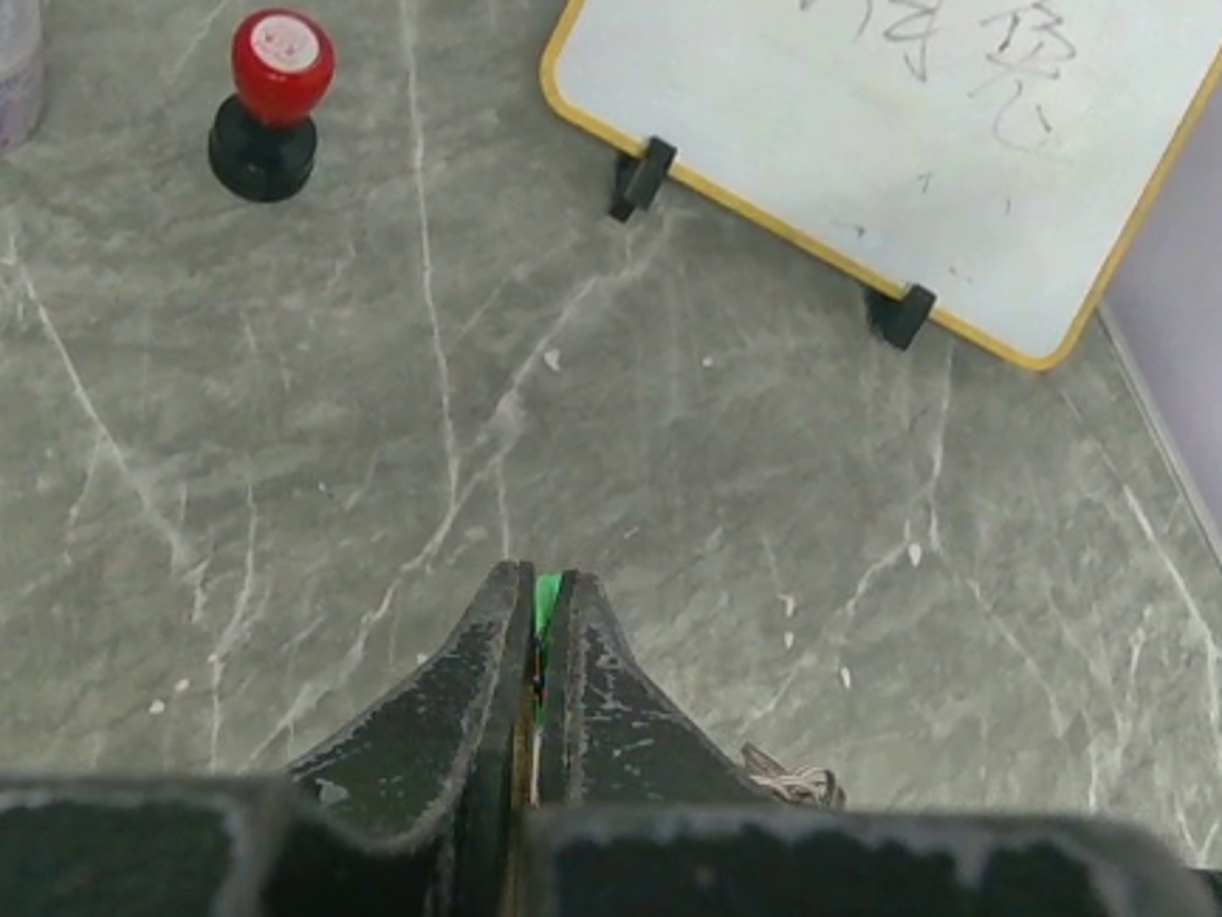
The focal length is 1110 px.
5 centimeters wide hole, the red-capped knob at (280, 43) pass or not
yes
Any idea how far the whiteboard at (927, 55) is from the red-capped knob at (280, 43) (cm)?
29.6 centimeters
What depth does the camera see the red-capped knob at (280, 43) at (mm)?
386 millimeters
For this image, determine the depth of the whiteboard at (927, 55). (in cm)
51.3 centimeters
